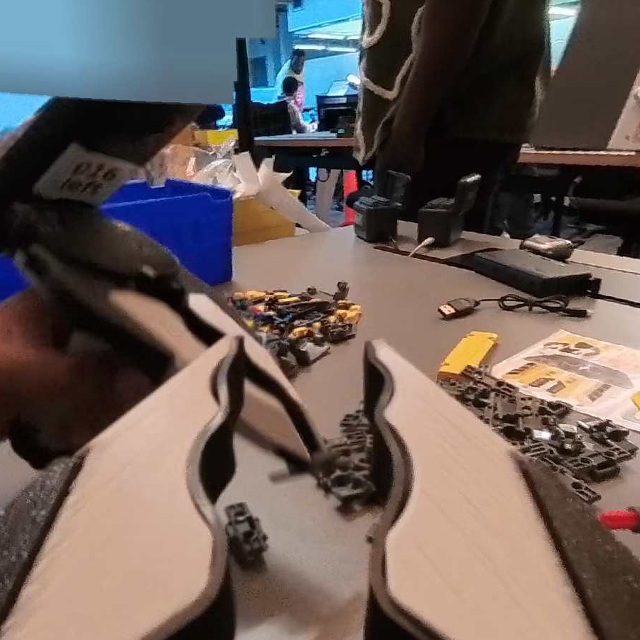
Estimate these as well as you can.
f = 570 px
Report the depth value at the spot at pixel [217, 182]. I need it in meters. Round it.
Roughly 0.94 m.

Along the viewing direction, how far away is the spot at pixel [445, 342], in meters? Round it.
0.49 m, roughly.

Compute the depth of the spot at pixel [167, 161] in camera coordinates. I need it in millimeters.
Around 991 mm.

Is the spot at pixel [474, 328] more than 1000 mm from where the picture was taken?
Nope.

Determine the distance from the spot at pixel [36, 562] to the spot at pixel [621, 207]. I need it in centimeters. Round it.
Just about 219 cm.

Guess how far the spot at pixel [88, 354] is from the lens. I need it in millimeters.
Its depth is about 239 mm.

